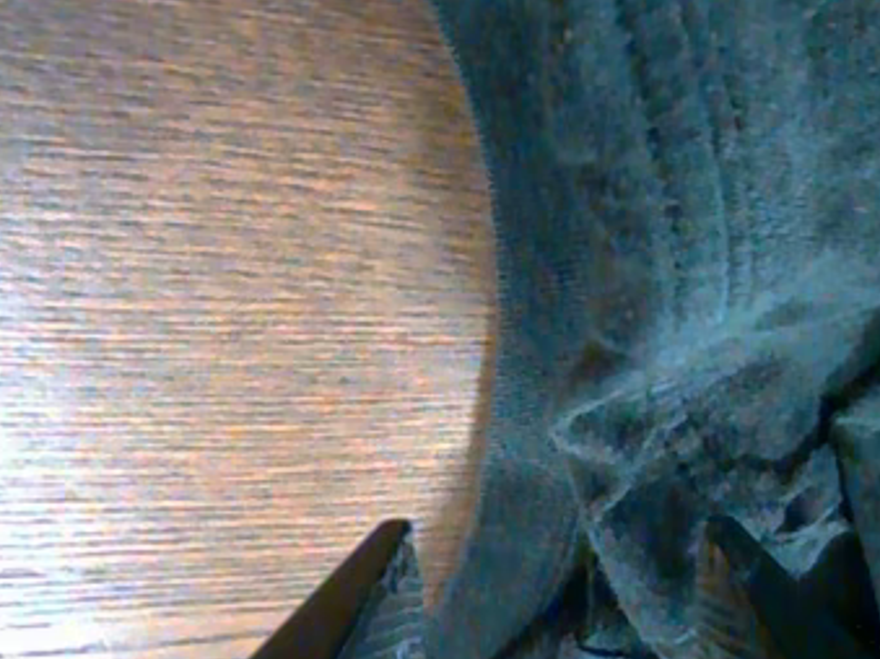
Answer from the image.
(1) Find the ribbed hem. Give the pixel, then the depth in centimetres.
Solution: (658, 133), 10.3 centimeters
